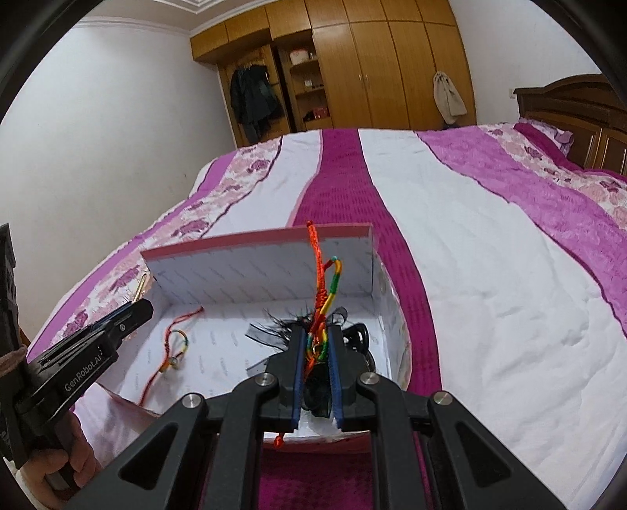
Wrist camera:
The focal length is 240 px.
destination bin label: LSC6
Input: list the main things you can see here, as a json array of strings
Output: ["bed", "open box", "colorful braided cord", "red cord", "black gripper", "hand", "wooden wardrobe", "dark hanging clothes", "light-colored cloth", "wooden headboard"]
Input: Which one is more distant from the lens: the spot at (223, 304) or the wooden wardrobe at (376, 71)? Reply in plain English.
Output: It would be the wooden wardrobe at (376, 71).
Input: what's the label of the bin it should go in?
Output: the bin's label is LSC6.
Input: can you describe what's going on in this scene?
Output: a black gripper is holding a colorful braided cord over an open box on a bed. the bedding is white with purple and floral bands, and a wooden wardrobe stands in the background. part of a hand and another black device show at the left edge.
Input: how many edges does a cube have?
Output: twelve edges
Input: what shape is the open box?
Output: rectangular
